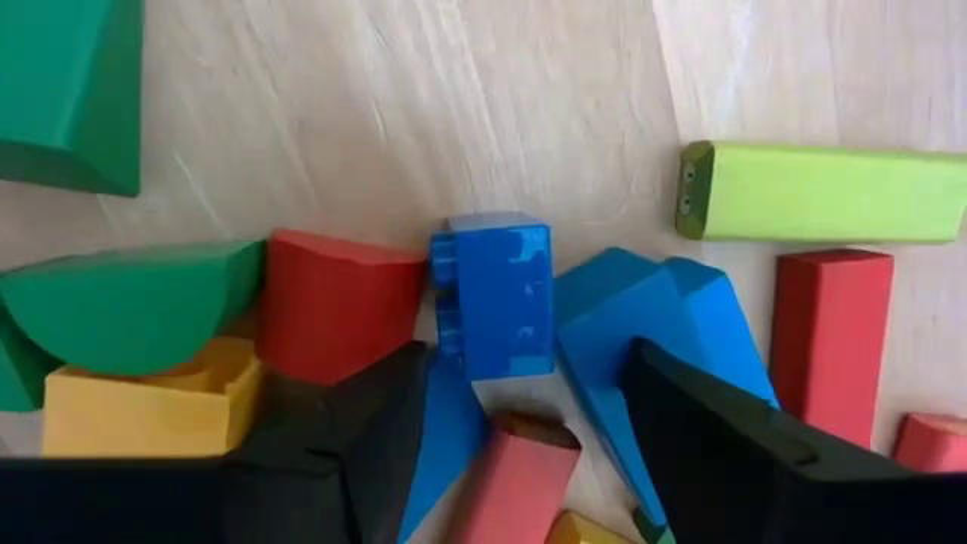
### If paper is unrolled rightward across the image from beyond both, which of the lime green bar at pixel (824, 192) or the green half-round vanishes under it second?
the lime green bar

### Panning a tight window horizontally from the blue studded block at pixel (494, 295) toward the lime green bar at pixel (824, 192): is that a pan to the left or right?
right

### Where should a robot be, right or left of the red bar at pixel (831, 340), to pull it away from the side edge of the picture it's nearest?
left

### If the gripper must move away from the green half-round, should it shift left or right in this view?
right

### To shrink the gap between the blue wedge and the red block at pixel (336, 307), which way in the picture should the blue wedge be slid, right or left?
left

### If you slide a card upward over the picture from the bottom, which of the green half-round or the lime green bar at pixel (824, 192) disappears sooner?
the green half-round

